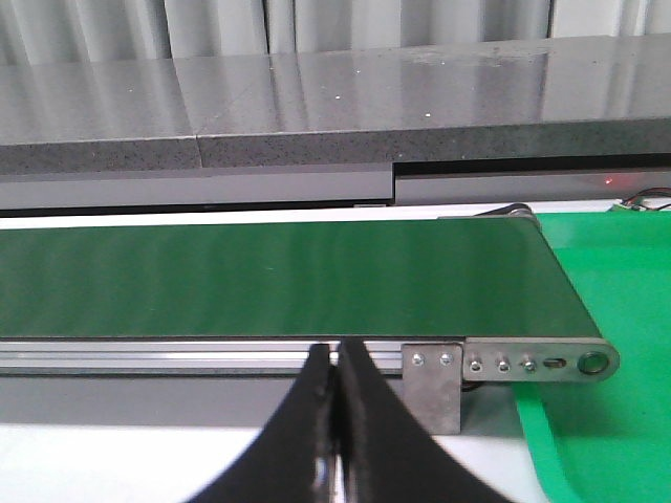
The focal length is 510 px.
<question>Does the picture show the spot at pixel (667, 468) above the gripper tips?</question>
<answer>No.</answer>
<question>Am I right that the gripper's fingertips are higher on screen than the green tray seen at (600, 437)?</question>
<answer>Yes.</answer>
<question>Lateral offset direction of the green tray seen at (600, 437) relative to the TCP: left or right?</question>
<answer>I'd say right.</answer>
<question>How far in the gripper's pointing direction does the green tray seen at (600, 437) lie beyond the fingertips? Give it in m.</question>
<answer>It's 0.148 m.</answer>
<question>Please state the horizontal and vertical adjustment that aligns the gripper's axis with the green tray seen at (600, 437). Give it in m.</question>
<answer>It's 0.152 m to the right and 0.144 m down in the gripper's frame.</answer>
